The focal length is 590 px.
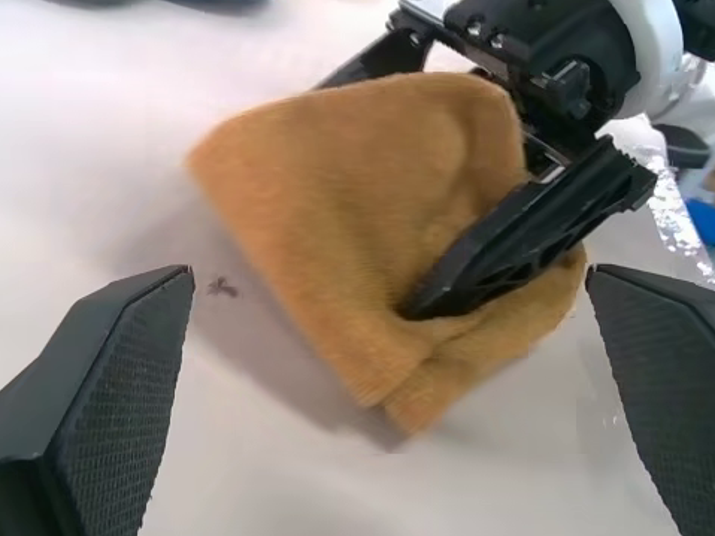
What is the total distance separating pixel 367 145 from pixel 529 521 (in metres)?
0.098

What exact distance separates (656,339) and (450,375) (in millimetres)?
73

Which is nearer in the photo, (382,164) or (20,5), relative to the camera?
(382,164)

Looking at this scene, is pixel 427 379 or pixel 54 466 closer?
pixel 54 466

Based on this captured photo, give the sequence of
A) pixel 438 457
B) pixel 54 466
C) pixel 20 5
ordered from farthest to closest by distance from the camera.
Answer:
pixel 20 5 → pixel 438 457 → pixel 54 466

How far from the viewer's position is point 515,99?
0.581 ft

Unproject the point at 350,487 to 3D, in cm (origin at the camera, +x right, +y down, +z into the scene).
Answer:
(-0.2, 4.9, 13.4)

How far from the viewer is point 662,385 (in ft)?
0.271

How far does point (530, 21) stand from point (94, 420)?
0.152 metres

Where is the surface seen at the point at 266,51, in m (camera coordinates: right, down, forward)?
(-0.045, -0.108, 0.287)

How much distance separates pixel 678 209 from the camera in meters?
0.278

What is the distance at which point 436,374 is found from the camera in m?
0.151

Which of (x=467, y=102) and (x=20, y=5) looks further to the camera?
(x=20, y=5)

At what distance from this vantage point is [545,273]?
0.573ft

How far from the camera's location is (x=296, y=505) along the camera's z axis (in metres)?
0.127

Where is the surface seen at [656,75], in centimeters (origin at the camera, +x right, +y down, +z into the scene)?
(8.5, -5.5, 16.7)

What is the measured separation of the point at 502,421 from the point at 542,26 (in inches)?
4.23

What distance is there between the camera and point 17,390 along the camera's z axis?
0.064 meters

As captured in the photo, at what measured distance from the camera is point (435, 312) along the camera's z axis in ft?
0.508

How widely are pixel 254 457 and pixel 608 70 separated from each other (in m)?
0.138

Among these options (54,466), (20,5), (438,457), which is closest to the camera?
(54,466)

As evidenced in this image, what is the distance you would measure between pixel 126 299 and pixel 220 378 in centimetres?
7.0

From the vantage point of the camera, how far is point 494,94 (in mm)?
153
